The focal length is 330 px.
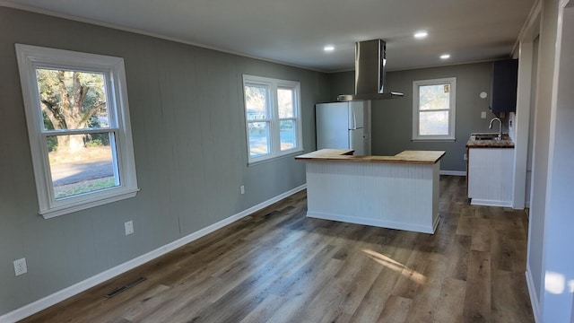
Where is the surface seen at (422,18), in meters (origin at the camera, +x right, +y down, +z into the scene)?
(1.30, -1.37, 3.16)

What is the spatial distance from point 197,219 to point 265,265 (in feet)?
4.04

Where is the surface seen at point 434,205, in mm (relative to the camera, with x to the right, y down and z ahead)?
(1759, 518, 3947)

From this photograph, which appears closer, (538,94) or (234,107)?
(538,94)

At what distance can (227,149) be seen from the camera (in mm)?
4496

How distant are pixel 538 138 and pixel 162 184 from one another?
3.40 meters

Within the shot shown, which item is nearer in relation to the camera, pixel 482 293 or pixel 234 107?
pixel 482 293

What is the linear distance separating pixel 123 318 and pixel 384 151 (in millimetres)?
6201

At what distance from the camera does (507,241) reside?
354 cm

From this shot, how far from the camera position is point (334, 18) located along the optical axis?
3074mm

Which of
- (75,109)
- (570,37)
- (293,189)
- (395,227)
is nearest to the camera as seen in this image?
(570,37)

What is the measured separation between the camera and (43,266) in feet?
8.66

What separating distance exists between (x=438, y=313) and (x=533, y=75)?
11.2 feet

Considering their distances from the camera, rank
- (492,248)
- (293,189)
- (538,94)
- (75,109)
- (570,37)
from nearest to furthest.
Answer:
(570,37), (538,94), (75,109), (492,248), (293,189)

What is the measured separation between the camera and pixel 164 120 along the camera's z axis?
11.7 ft

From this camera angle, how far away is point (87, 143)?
2.94 m

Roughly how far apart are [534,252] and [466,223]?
5.71 feet

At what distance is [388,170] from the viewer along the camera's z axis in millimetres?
3992

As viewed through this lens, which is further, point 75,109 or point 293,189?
point 293,189

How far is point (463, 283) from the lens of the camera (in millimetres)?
2746

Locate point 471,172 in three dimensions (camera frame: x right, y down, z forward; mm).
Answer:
(2698, 164, 4848)

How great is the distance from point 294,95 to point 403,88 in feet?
8.30

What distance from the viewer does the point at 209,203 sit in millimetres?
4215
